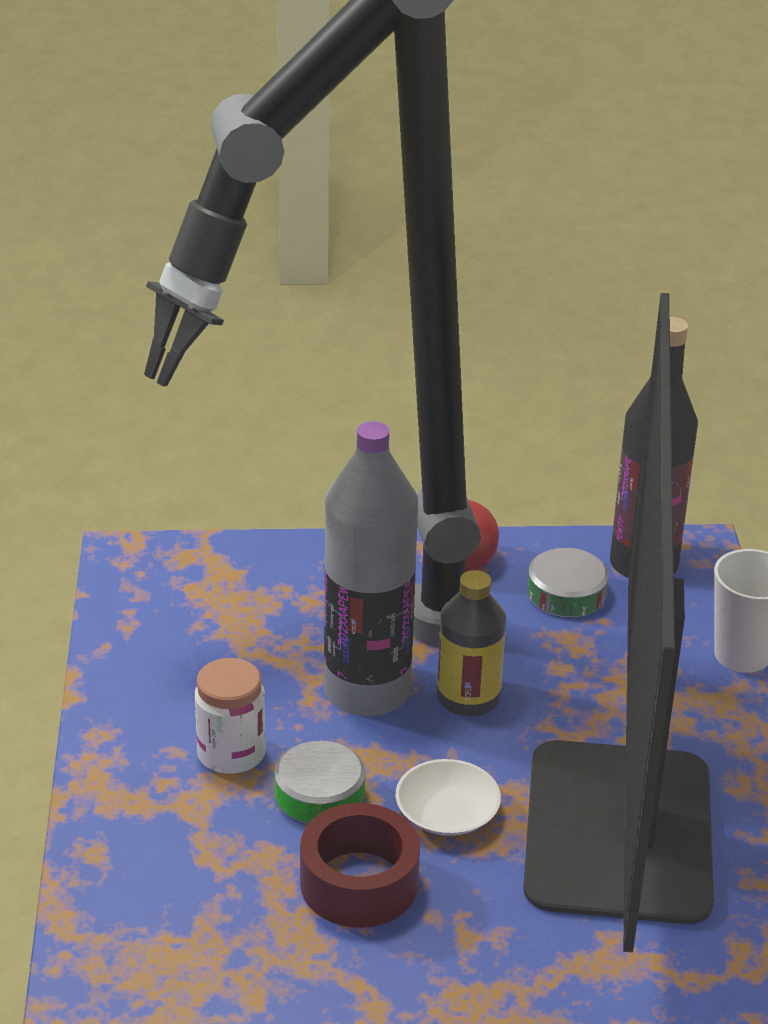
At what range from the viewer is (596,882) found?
5.945 ft

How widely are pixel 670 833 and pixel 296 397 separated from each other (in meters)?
2.445

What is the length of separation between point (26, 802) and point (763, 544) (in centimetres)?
148.2

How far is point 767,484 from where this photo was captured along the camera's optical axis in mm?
3987

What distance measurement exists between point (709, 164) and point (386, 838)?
3.614 metres

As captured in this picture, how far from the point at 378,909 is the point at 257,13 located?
4.508 meters

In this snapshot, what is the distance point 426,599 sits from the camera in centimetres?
208.2

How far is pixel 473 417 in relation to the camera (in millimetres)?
4160

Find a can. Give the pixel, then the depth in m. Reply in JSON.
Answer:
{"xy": [318, 779], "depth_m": 1.876}

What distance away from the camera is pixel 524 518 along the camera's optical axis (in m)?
3.877

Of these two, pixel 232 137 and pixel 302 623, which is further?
pixel 302 623

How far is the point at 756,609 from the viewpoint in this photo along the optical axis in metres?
2.006

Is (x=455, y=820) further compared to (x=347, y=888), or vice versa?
(x=455, y=820)

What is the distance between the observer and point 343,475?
6.162ft

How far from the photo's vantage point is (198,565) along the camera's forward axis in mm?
2195

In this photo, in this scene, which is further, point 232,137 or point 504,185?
point 504,185

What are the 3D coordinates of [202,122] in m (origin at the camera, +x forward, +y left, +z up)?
(5.276, 0.475, 1.020)

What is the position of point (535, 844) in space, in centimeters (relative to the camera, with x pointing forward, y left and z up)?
(184.9, -13.9, -30.5)

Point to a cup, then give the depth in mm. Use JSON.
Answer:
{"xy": [742, 610], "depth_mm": 2012}
